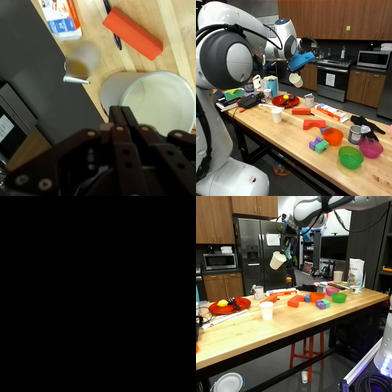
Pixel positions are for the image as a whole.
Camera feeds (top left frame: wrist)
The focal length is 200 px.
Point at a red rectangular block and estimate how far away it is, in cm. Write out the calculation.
Position in the image: (132, 33)
Edges: (108, 14), (159, 54)
Size in pixels = sqrt((159 - 108)**2 + (54 - 14)**2) = 65 px
Physical size ~ 14.7 cm
Distance from the camera = focal length * physical size / size in pixels = 200 * 14.7 / 65 = 45.2 cm
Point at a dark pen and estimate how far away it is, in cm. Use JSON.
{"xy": [117, 42], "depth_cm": 51.2}
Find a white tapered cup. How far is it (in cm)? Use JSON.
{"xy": [152, 99], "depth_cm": 24.0}
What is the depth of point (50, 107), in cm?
274.7
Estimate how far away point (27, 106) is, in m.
2.933
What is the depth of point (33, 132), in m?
3.197
